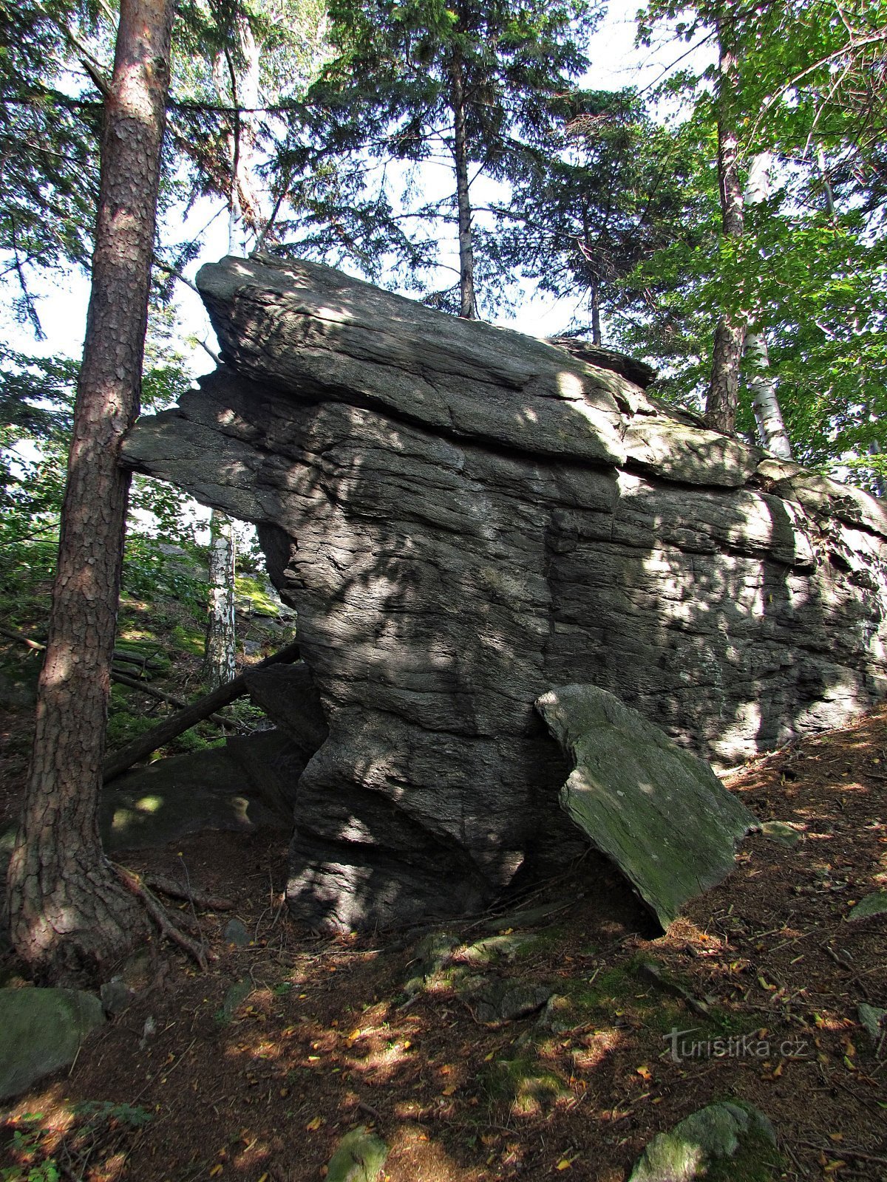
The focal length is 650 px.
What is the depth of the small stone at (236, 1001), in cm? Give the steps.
Edge pixels: (248, 977), (217, 1022)
Physical span ≈ 43.6 cm
Span in pixels = √((248 − 217)² + (1022 − 977)²) = 55 px
Distance = focal length × physical span / span in pixels = 650 × 43.6 / 55 = 515.3 cm
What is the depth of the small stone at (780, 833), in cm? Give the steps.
Edge pixels: (760, 824), (799, 839)
Physical span ≈ 34.4 cm
Span in pixels = √((799 − 760)² + (839 − 824)²) = 42 px
Distance = focal length × physical span / span in pixels = 650 × 34.4 / 42 = 532.4 cm
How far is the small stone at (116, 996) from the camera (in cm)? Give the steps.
Edge pixels: (116, 977), (116, 1015)
Physical span ≈ 29.6 cm
Span in pixels = 1015 − 977 = 38 px
Distance = focal length × physical span / span in pixels = 650 × 29.6 / 38 = 506.3 cm
